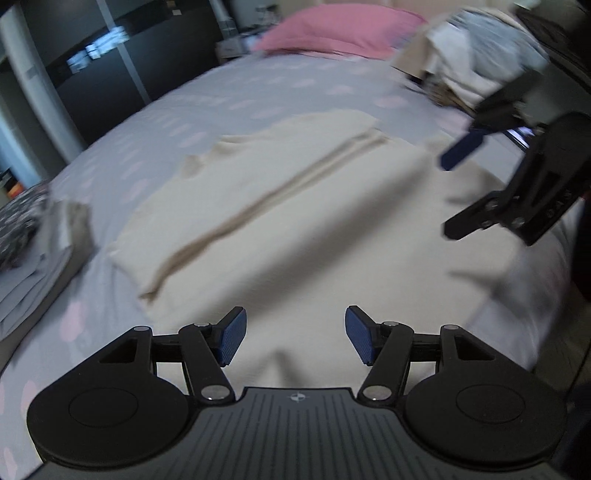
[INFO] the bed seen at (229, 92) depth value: 78.7 centimetres.
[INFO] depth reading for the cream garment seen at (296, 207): 30.8 centimetres.
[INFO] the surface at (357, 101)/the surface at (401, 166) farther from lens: The surface at (357, 101).
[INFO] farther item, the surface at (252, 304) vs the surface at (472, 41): The surface at (472, 41).
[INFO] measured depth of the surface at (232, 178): 37.0 centimetres.
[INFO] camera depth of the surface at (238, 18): 194.1 centimetres.
